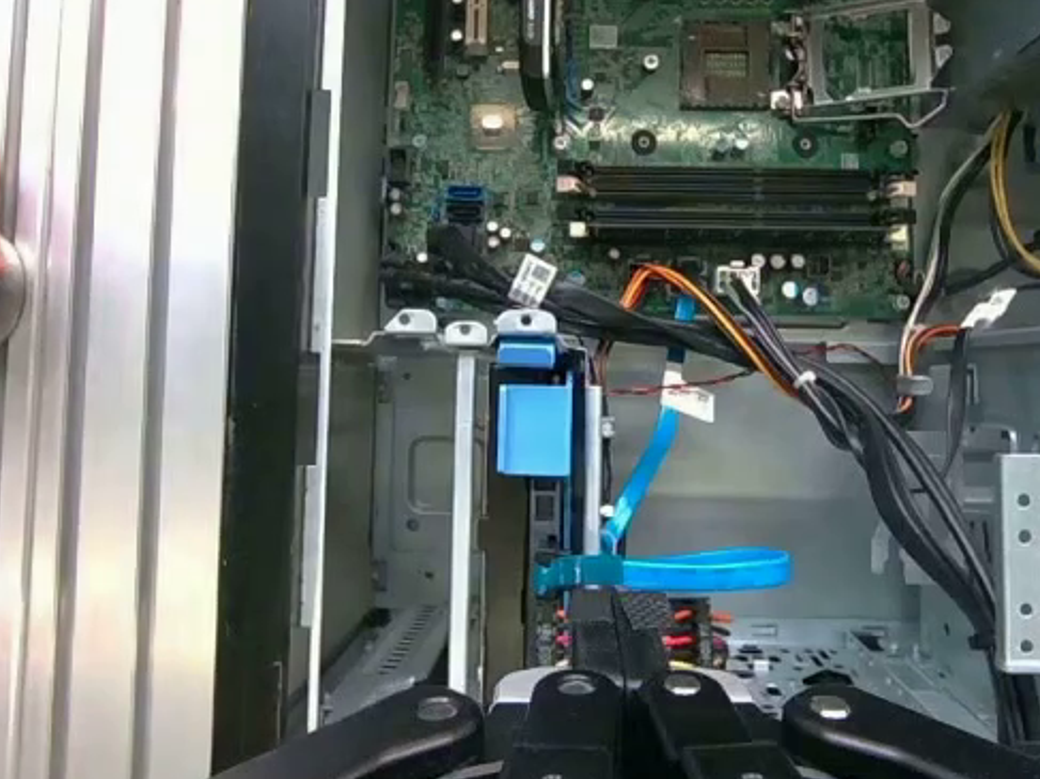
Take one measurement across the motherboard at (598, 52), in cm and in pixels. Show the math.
Actual size ~ 24.1 cm
Opposite edges: (397, 44), (917, 66)
Size in pixels = sqrt((917 - 397)**2 + (66 - 44)**2) = 520 px
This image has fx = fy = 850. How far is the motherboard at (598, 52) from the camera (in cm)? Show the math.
Depth = focal length * actual size / size in pixels = 850 * 24.1 / 520 = 39.4 cm
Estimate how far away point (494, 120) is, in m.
0.398
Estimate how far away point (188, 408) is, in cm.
41.1
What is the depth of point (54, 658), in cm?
40.2
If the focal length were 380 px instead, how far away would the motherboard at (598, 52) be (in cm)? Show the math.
Depth = focal length * actual size / size in pixels = 380 * 24.1 / 520 = 17.6 cm
